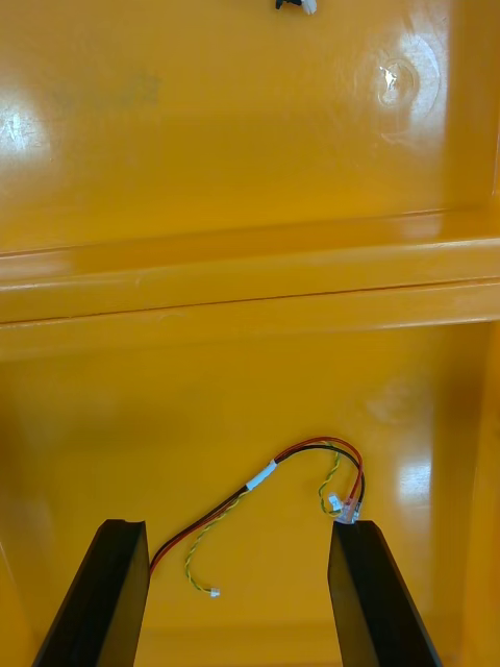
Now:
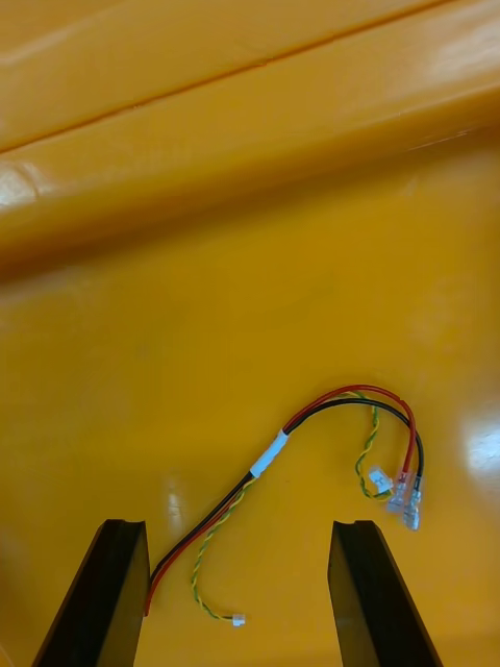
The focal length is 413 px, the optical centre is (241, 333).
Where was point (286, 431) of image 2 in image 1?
[276, 461]
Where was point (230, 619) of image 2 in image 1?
[209, 591]
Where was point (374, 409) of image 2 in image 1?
[337, 454]
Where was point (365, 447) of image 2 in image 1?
[326, 478]
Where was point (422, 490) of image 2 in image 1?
[360, 512]
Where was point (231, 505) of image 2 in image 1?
[228, 508]
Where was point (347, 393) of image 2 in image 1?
[321, 441]
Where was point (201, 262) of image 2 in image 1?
[239, 344]
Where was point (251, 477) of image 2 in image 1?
[246, 490]
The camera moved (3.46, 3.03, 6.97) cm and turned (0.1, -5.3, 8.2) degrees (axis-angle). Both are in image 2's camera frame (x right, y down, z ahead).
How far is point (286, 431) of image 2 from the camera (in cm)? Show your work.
Match in image 1: (276, 461)
Lens distortion: small
Without the rotation = (276, 461) rotated by (-0.1, 5.3, -8.2) degrees = (333, 454)
Disparity in x = 333 - 286 = 47 px
Pixels from centre = 333 - 241 = 92 px
Depth = (focal length × move right - pixels from centre × move ahead) / disparity = (413 × 3.46 - 92 × 6.97) / 47 = (1428.98 - 641.24) / 47 = 787.74 / 47 = 16.8 cm
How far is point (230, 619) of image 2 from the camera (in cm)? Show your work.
Match in image 1: (209, 591)
Lens distortion: small
Without the rotation = (209, 591) rotated by (-0.1, 5.3, -8.2) degrees = (284, 592)
Disparity in x = 284 - 230 = 54 px
Pixels from centre = 284 - 241 = 43 px
Depth = (focal length × move right - pixels from centre × move ahead) / disparity = (413 × 3.46 - 43 × 6.97) / 54 = (1428.98 - 299.71) / 54 = 1129.27 / 54 = 20.9 cm
